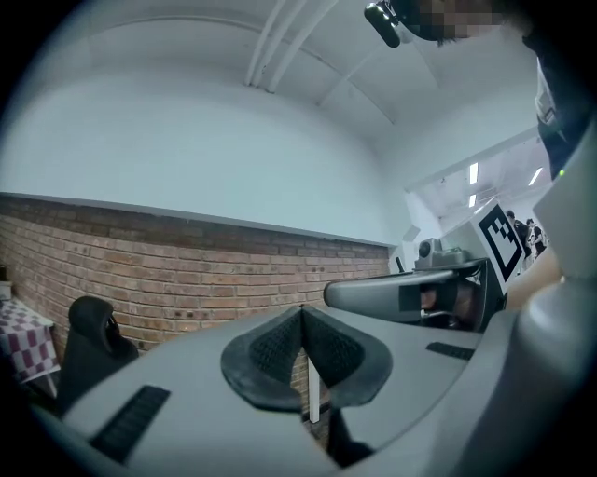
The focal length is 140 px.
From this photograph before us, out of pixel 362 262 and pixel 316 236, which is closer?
pixel 316 236

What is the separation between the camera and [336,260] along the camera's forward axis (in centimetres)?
106.1

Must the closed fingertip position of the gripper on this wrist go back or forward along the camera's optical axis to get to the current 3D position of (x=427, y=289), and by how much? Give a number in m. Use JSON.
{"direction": "back", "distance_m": 0.032}

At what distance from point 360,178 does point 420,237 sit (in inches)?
70.30

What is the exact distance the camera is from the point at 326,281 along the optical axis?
965 millimetres

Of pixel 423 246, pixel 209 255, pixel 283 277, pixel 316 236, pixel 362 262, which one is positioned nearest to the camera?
pixel 423 246

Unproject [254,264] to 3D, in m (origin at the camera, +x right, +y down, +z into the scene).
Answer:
(-0.252, 0.150, 0.741)

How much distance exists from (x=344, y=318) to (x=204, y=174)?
78.1cm

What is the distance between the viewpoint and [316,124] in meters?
1.191

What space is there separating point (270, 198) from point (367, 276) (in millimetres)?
1097

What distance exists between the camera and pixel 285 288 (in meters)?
0.800

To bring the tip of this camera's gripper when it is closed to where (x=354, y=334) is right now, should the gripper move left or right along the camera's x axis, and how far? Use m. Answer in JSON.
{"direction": "right", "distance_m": 0.020}

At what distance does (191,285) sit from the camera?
21.81 inches

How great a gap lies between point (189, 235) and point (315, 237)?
0.779m

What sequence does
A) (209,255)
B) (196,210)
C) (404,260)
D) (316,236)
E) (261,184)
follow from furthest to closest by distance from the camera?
1. (404,260)
2. (316,236)
3. (261,184)
4. (209,255)
5. (196,210)

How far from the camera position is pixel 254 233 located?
781mm

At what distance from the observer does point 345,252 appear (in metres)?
1.135

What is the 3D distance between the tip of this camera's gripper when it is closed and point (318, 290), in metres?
0.868

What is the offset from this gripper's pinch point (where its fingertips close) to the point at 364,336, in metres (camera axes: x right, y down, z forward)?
(0.024, -0.003, -0.051)

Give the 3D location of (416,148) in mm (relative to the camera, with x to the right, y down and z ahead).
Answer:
(1462, -1116, 1301)

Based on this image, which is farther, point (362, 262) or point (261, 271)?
point (362, 262)

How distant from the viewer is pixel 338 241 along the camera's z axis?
1.119 meters

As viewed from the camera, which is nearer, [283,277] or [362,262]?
[283,277]

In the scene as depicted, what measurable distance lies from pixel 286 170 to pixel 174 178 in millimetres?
618

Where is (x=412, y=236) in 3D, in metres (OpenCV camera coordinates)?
(1.406, -0.007, 1.493)

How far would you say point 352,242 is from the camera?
3.970 feet
